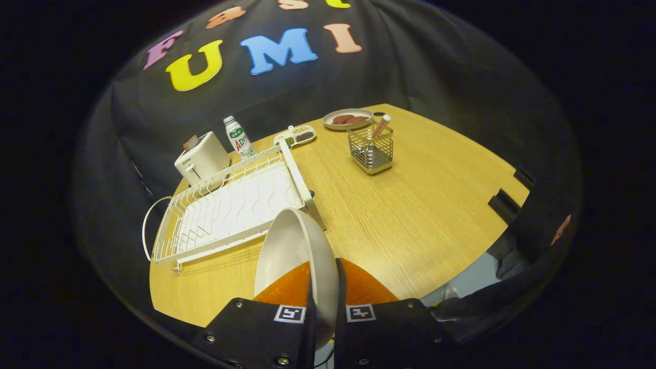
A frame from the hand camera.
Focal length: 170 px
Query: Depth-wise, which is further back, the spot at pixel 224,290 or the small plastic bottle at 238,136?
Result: The small plastic bottle at 238,136.
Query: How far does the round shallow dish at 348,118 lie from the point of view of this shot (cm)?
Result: 64.3 centimetres.
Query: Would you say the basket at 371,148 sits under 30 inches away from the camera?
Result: Yes.
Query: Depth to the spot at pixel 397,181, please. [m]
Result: 0.350 metres.
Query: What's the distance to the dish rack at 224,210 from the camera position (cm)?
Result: 37.2 centimetres.
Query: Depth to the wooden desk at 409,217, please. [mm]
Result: 273 millimetres.
